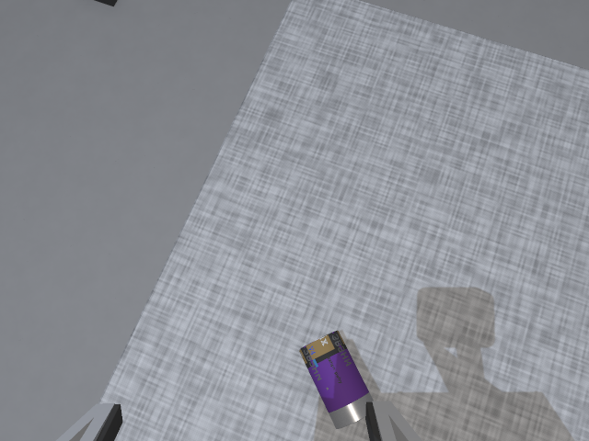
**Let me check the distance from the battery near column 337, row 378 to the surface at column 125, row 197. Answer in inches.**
Around 47.7 inches, point to point.

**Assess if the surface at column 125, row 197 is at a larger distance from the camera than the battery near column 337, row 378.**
yep

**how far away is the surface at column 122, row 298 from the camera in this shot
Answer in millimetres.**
Close to 1355 millimetres.

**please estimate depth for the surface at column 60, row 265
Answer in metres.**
Somewhere near 1.386 metres.

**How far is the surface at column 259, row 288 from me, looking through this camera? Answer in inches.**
Roughly 16.1 inches from the viewpoint.

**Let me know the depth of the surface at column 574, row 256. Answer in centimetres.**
Roughly 41.0 centimetres from the viewpoint.

